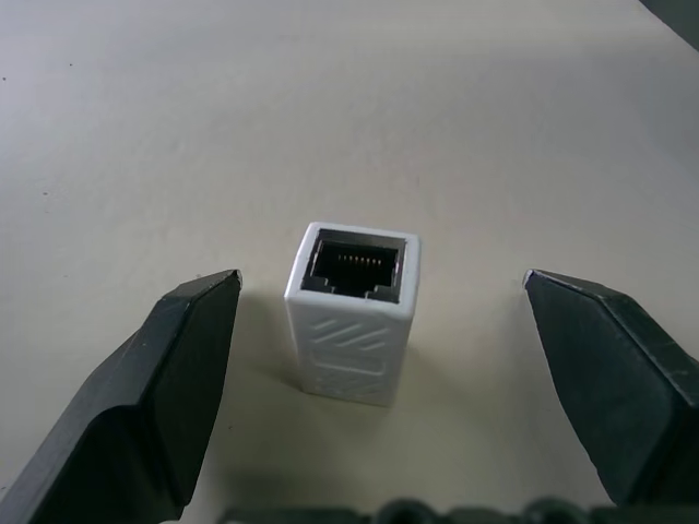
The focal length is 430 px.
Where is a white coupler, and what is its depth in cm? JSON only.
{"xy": [353, 311], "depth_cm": 7.6}
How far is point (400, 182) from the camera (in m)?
0.138
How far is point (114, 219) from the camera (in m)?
0.127
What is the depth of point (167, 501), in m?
0.068
